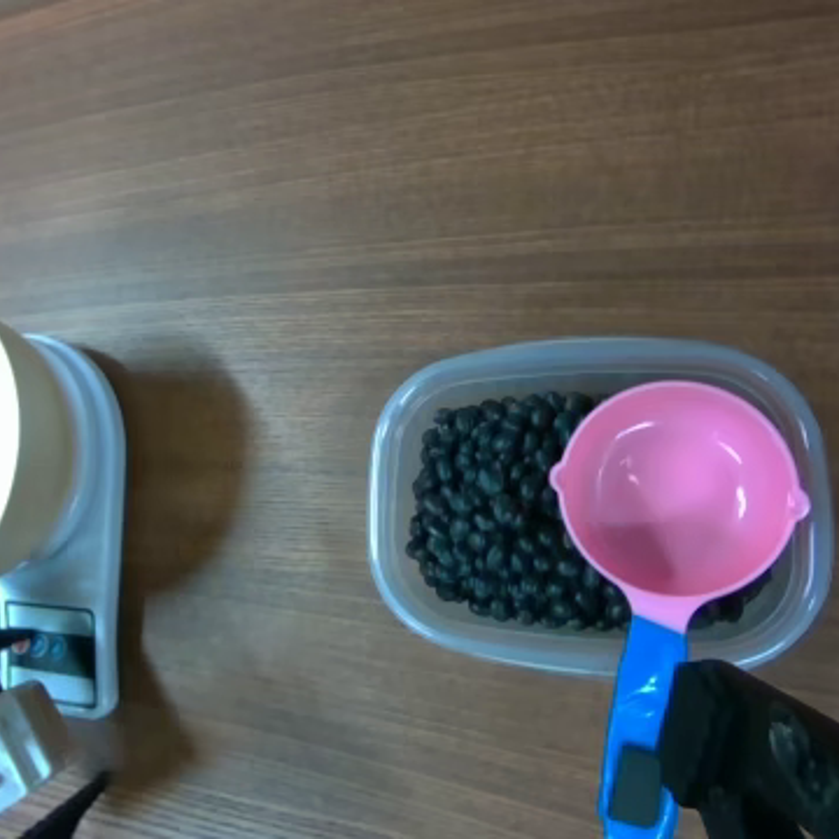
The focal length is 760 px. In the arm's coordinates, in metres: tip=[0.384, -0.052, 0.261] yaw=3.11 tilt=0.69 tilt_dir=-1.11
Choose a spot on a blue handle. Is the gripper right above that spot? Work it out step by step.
Blue handle: at (658, 644)
Where the gripper would land: (525, 594)
Offset right in the image ≈ 0.046 m
Offset up in the image ≈ -0.014 m
Image right, in the arm's axes = (cos(yaw), sin(yaw)) = (cos(3.11), sin(3.11)) = (-1.000, 0.032)
Image up, in the arm's axes = (-sin(yaw), cos(yaw)) = (-0.032, -1.000)
Move = offset right · image right + offset up · image up = 0.046 · (-1.000, 0.032) + (-0.014) · (-0.032, -1.000) = (-0.046, 0.015) m
New position = tip + move = (0.384, -0.052) + (-0.046, 0.015) = (0.338, -0.037) m
Length of the move = √((-0.046)² + 0.015²) = 0.048 m
Lined up (within 0.02 m)? 0.048 ≥ 0.02, so no
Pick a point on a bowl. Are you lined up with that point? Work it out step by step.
Bowl: at (595, 364)
Where the gripper would land: (525, 594)
Offset right in the image ≈ 0.030 m
Offset up in the image ≈ 0.087 m
Image right, in the arm's axes = (cos(yaw), sin(yaw)) = (cos(3.11), sin(3.11)) = (-1.000, 0.032)
Image up, in the arm's axes = (-sin(yaw), cos(yaw)) = (-0.032, -1.000)
Move = offset right · image right + offset up · image up = 0.030 · (-1.000, 0.032) + 0.087 · (-0.032, -1.000) = (-0.033, -0.086) m
New position = tip + move = (0.384, -0.052) + (-0.033, -0.086) = (0.351, -0.138) m
Length of the move = √((-0.033)² + (-0.086)²) = 0.092 m
Lined up (within 0.02 m)? 0.092 ≥ 0.02, so no
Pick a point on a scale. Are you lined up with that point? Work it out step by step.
Scale: at (52, 597)
Where the gripper would land: (525, 594)
Offset right in the image ≈ -0.267 m
Offset up in the image ≈ -0.013 m
Image right, in the arm's axes = (cos(yaw), sin(yaw)) = (cos(3.11), sin(3.11)) = (-1.000, 0.032)
Image up, in the arm's axes = (-sin(yaw), cos(yaw)) = (-0.032, -1.000)
Move = offset right · image right + offset up · image up = -0.267 · (-1.000, 0.032) + (-0.013) · (-0.032, -1.000) = (0.267, 0.004) m
New position = tip + move = (0.384, -0.052) + (0.267, 0.004) = (0.651, -0.048) m
Length of the move = √(0.267² + 0.004²) = 0.267 m
Lined up (within 0.02 m)? 0.267 ≥ 0.02, so no
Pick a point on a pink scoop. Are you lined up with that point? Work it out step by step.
Pink scoop: at (672, 476)
Where the gripper would land: (525, 594)
Offset right in the image ≈ 0.055 m
Offset up in the image ≈ 0.044 m
Image right, in the arm's axes = (cos(yaw), sin(yaw)) = (cos(3.11), sin(3.11)) = (-1.000, 0.032)
Image up, in the arm's axes = (-sin(yaw), cos(yaw)) = (-0.032, -1.000)
Move = offset right · image right + offset up · image up = 0.055 · (-1.000, 0.032) + 0.044 · (-0.032, -1.000) = (-0.056, -0.042) m
New position = tip + move = (0.384, -0.052) + (-0.056, -0.042) = (0.328, -0.094) m
Length of the move = √((-0.056)² + (-0.042)²) = 0.070 m
Lined up (within 0.02 m)? 0.070 ≥ 0.02, so no
